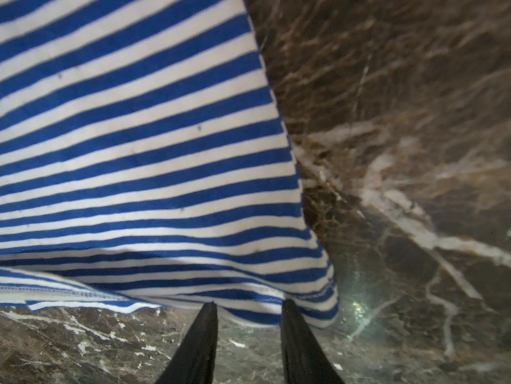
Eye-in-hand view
Work out whether, in its camera frame, the gripper shifts up or down to point straight at the striped cloth at pixel <122, 192>.
Answer: up
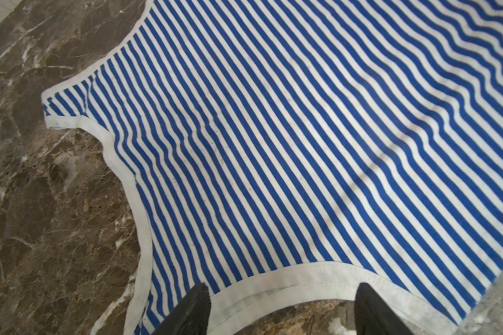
Work out whether, in its camera frame, the gripper shifts up or down to point straight at the striped cloth at pixel <340, 134>.
Answer: up
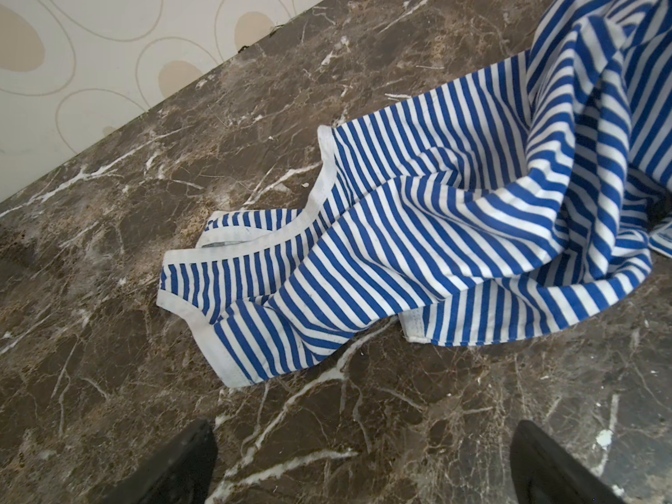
Work out whether, in its camera frame, the gripper shifts up or down to point straight at the striped cloth at pixel <471, 223>.
Answer: up
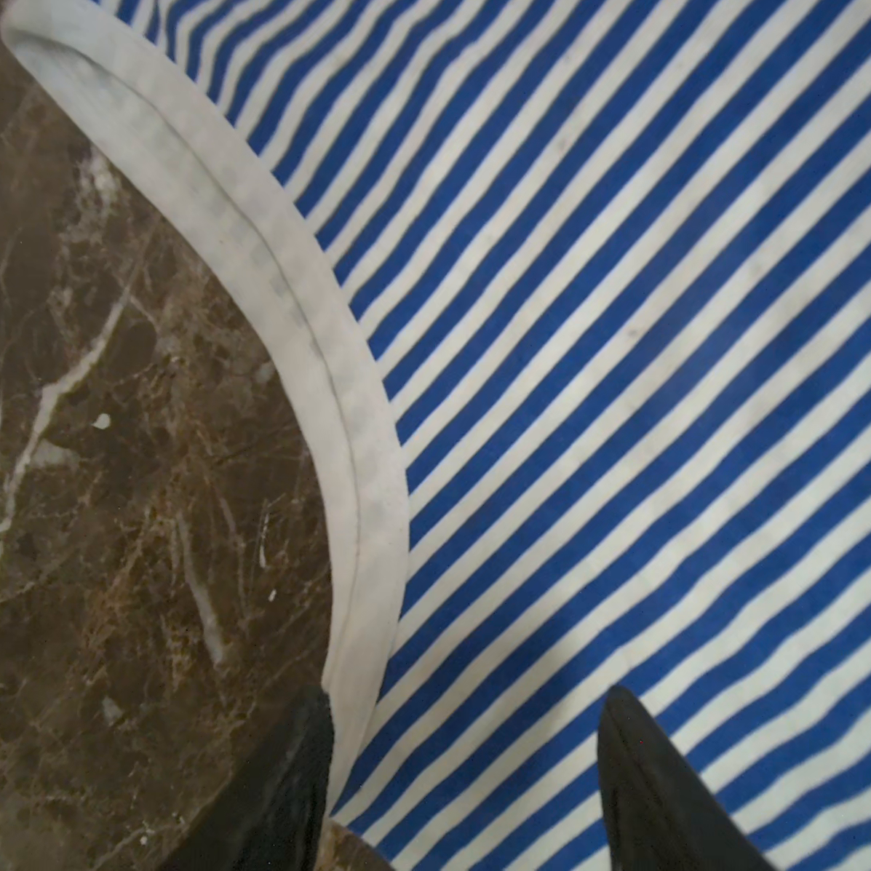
Work out whether, in its camera frame, the gripper shifts up or down to point straight at the striped cloth at pixel <749, 260>.
Answer: up
